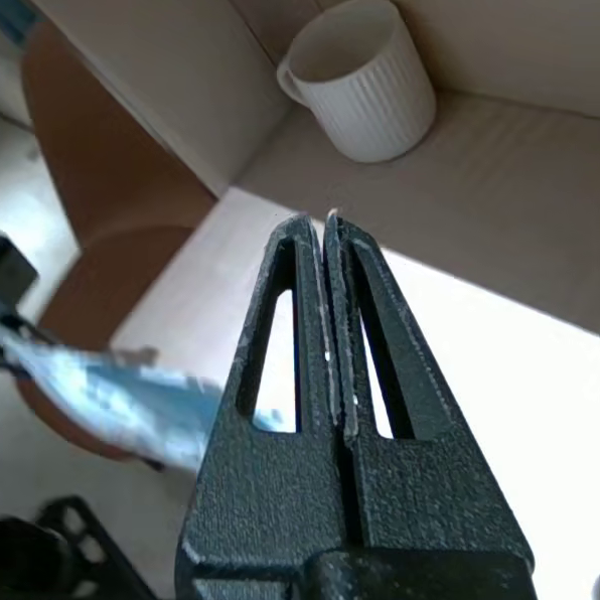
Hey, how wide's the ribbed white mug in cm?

13.2 centimeters

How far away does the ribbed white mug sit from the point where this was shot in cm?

Maybe 47.5 centimeters.

